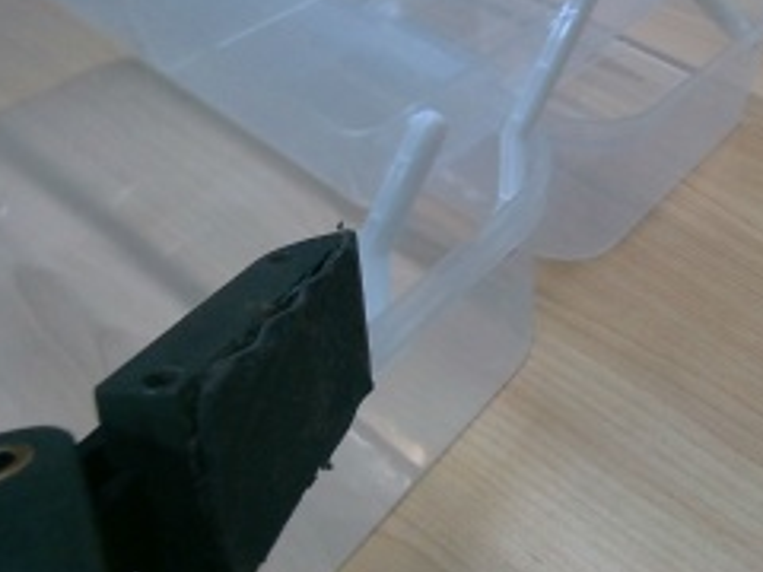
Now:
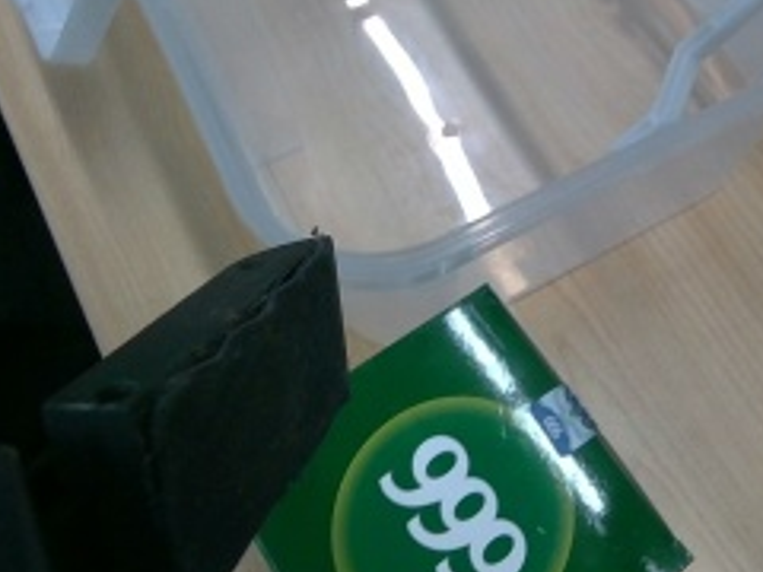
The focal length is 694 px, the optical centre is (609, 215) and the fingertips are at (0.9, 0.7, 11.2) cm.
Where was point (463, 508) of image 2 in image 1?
out of view
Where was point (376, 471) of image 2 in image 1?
out of view
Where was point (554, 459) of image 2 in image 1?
out of view
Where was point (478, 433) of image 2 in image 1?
out of view
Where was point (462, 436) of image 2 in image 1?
out of view
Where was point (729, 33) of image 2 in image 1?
[399, 218]
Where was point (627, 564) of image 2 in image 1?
out of view
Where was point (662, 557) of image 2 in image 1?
out of view
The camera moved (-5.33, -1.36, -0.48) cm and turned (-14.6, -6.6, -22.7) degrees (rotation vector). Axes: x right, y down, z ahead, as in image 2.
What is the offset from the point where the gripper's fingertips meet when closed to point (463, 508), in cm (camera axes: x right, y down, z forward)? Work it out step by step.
Match in image 1: out of view, so can't triangulate
Estimated depth ≈ 15.7 cm
Right of the camera = (x - centre x) * depth / focal length = (463 - 609) * 15.7 / 694 = -3.3 cm
Down from the camera = (y - centre y) * depth / focal length = (508 - 215) * 15.7 / 694 = 6.6 cm
From the fingertips = (right, down, depth) - fingertips = (-3.3, 6.6, 15.7) - (0.9, 0.7, 11.2) = (-4.2, 5.9, 4.5) cm
If I closed now, would that point be between the fingertips? no
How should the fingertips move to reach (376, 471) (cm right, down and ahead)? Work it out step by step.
Match in image 1: out of view, so can't triangulate
Estimated depth ≈ 15.8 cm
Right of the camera = (x - centre x) * depth / focal length = (376 - 609) * 15.8 / 694 = -5.3 cm
Down from the camera = (y - centre y) * depth / focal length = (471 - 215) * 15.8 / 694 = 5.8 cm
From the fingertips = (right, down, depth) - fingertips = (-5.3, 5.8, 15.8) - (0.9, 0.7, 11.2) = (-6.2, 5.1, 4.6) cm
If I closed now, would that point be between the fingertips? no
